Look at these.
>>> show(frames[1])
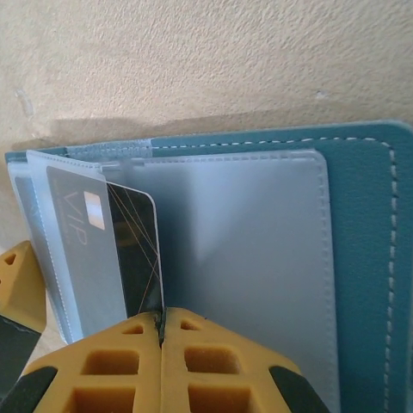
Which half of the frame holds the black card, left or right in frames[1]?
left
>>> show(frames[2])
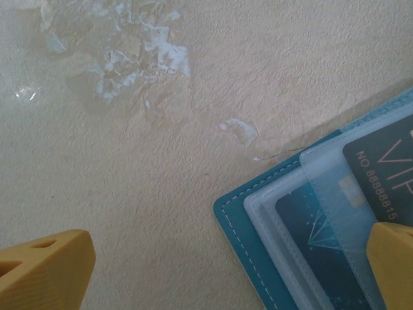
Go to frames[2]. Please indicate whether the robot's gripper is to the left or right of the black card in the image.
left
